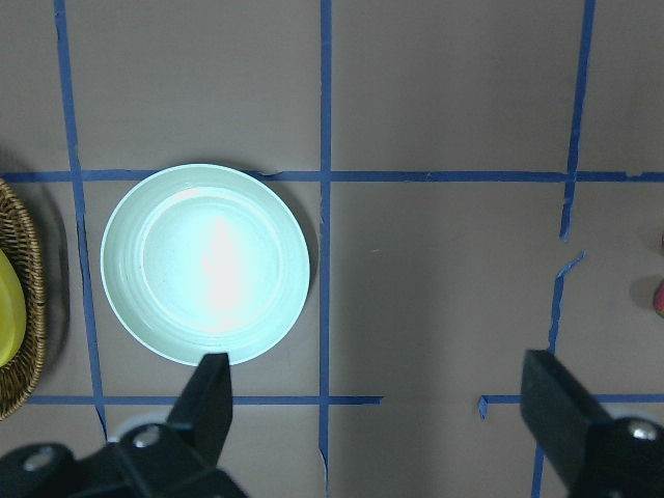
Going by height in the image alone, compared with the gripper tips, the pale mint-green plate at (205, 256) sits higher.
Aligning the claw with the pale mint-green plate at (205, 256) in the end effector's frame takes 14.9 cm left and 3.5 cm down.
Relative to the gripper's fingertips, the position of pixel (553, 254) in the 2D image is higher.
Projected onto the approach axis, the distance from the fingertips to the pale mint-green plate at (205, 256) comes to 30.8 cm.
